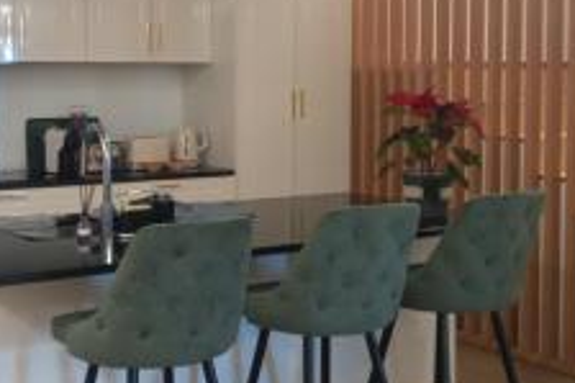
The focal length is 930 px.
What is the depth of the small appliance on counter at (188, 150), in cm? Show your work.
Edge pixels: (190, 126), (190, 169)
True size ≈ 24.3 cm
Size in the image = 169 - 126 = 43 px
Distance from the camera = focal length * true size / size in the image = 930 * 24.3 / 43 = 525.6 cm
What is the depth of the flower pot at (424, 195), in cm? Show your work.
Edge pixels: (427, 171), (427, 228)
True size ≈ 21.6 cm
Size in the image = 228 - 171 = 57 px
Distance from the camera = focal length * true size / size in the image = 930 * 21.6 / 57 = 352.4 cm
